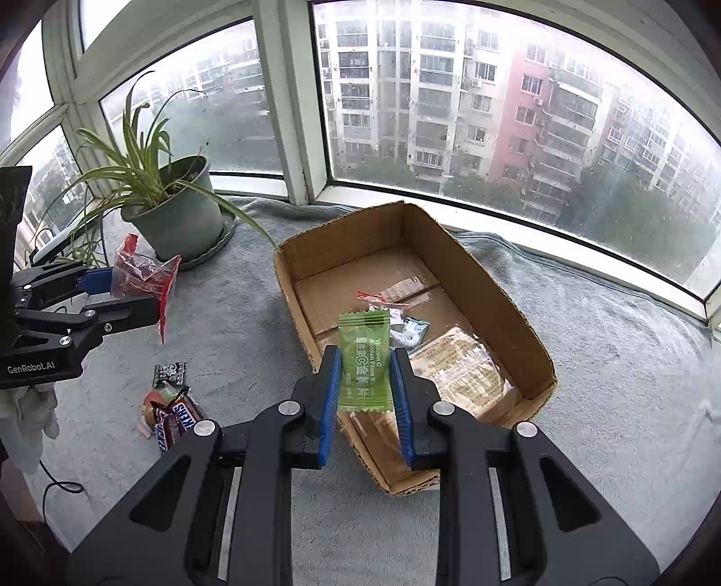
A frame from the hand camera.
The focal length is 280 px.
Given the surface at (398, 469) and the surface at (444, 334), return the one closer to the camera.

surface at (398, 469)

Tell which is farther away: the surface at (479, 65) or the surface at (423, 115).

surface at (423, 115)

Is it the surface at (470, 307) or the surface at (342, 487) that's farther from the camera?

surface at (470, 307)

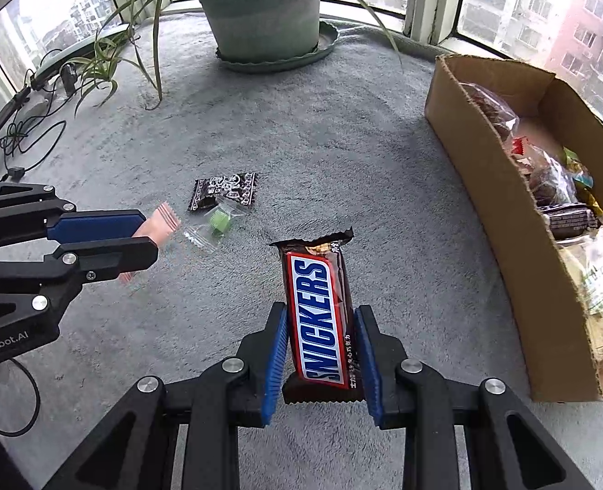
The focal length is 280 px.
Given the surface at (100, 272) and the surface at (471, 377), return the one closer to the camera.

surface at (100, 272)

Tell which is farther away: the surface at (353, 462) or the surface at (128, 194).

surface at (128, 194)

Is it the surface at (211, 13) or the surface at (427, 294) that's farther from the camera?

surface at (211, 13)

